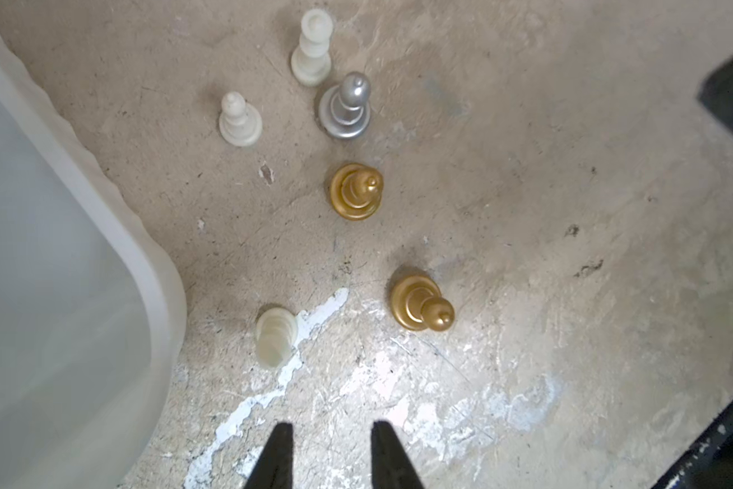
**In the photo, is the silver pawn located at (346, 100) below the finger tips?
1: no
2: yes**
1: no

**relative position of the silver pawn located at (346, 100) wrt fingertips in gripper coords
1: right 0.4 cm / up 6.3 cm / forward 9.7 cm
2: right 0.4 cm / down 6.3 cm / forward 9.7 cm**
1: right 0.4 cm / up 6.3 cm / forward 9.7 cm

